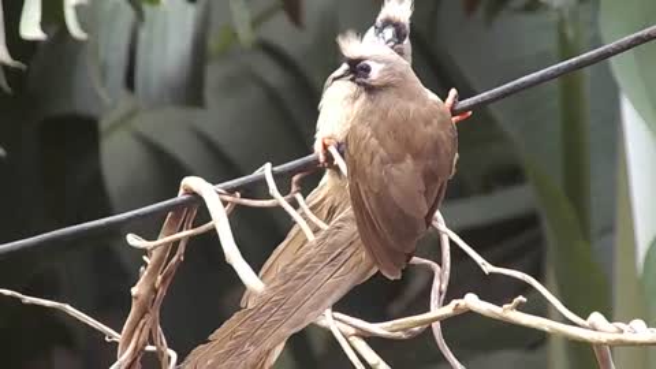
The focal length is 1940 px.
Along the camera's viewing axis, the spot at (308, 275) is 101.8 cm out.
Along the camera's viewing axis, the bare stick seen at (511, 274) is 101.3 cm out.
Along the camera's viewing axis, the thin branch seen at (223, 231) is 101.1 cm out.
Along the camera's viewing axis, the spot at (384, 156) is 101.8 cm out.
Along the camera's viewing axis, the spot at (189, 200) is 105.0 cm out.
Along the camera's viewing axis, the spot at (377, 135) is 102.5 cm out.
